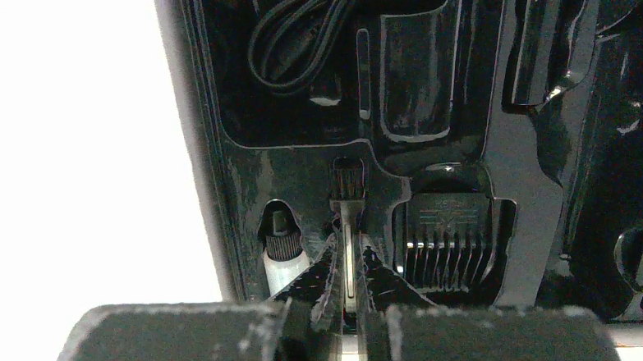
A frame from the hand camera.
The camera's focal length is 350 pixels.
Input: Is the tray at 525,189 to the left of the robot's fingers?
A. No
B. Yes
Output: A.
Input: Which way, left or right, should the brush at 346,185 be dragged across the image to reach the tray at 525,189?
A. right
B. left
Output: A.
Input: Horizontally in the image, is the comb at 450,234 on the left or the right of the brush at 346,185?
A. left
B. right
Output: B.
